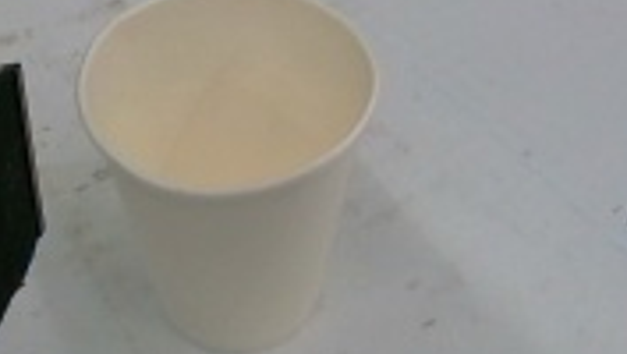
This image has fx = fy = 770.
The camera is separated from the single upright white paper cup at (228, 157) by 0.237 metres.
From the lens, point (19, 139) is about 0.100 metres away.
The depth of point (526, 72) is 0.329 metres.
